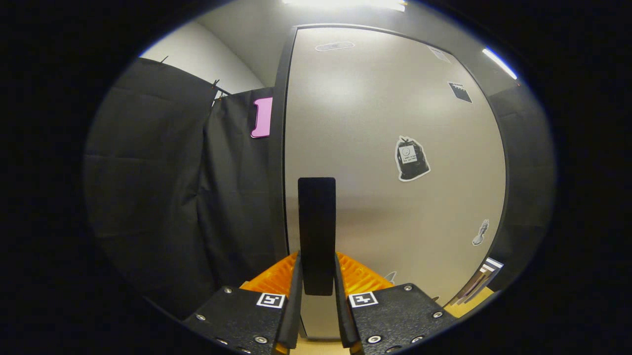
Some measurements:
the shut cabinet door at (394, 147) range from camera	14.4 cm
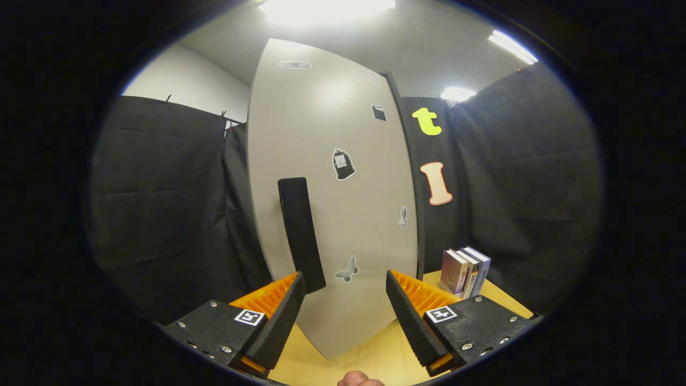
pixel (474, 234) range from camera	86.4 cm
